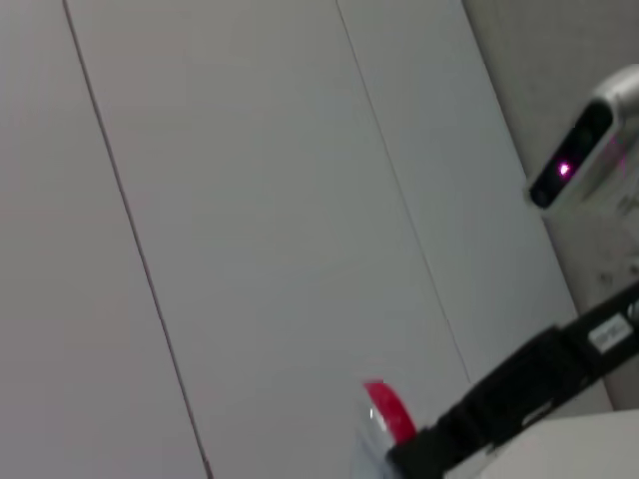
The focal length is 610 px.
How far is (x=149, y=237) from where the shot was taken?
461 mm

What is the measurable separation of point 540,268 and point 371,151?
331 mm

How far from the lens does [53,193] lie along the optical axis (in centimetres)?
42.1

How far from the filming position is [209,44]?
0.543 metres

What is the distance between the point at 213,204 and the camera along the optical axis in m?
0.507

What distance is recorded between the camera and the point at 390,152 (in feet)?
2.245

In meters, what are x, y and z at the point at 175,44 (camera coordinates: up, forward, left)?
(0.168, 0.519, 0.116)

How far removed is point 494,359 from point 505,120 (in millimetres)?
354

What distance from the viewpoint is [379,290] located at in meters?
0.619

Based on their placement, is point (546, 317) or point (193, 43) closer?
point (193, 43)

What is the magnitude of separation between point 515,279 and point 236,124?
440 mm

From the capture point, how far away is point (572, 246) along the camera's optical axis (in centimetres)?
84.3

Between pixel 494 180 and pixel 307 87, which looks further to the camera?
pixel 494 180

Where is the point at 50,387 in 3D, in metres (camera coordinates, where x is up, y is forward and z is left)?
(-0.092, 0.388, 0.165)

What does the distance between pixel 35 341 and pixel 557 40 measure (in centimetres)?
70.1

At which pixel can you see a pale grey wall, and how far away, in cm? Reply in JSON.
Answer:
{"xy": [251, 201], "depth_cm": 53.4}

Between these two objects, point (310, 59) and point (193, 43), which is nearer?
point (193, 43)

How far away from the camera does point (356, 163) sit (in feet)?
2.104
